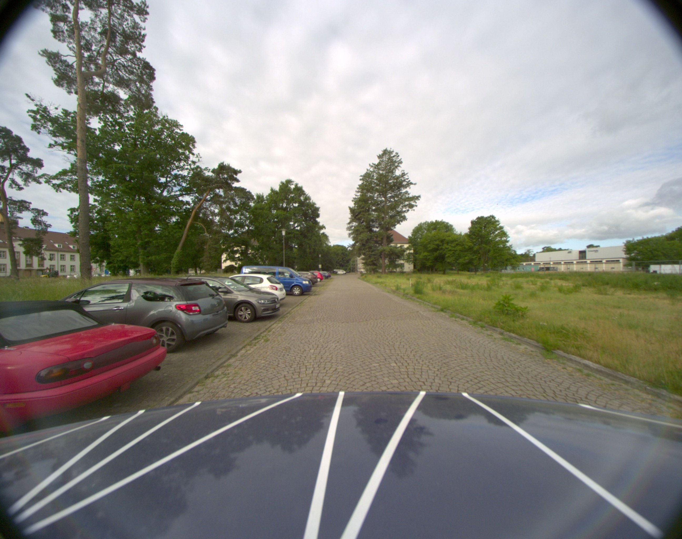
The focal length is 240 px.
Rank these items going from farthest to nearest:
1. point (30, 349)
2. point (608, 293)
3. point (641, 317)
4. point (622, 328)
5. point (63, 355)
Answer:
point (608, 293)
point (641, 317)
point (622, 328)
point (30, 349)
point (63, 355)

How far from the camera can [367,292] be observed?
18307 mm

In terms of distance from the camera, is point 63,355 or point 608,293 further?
point 608,293

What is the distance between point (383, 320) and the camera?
8.09m

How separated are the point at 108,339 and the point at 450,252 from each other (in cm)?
5872

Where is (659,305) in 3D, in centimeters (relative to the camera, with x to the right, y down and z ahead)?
(1313, 137, 991)

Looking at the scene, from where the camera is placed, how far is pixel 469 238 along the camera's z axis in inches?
1762

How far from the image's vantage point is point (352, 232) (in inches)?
2210

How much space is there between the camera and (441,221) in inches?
3094

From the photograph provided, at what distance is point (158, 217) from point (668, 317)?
165ft

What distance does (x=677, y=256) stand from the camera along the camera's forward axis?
79.4 metres

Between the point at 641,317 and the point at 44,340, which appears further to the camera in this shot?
the point at 641,317

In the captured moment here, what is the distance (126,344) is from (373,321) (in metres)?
6.12

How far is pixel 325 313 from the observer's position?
9433 millimetres

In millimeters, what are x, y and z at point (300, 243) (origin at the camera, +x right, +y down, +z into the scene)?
(-11789, -8059, 67243)

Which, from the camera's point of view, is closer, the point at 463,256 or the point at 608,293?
the point at 608,293

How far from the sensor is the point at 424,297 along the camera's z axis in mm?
12783

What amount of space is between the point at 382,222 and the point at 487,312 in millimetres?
45941

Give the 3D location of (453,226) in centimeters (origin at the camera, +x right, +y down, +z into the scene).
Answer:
(3562, -1454, 7694)

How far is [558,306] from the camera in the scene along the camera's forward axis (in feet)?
33.6

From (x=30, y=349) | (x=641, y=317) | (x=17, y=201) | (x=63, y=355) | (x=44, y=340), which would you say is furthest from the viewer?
(x=17, y=201)

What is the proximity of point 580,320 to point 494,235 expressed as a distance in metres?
41.2

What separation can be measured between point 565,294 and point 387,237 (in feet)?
148
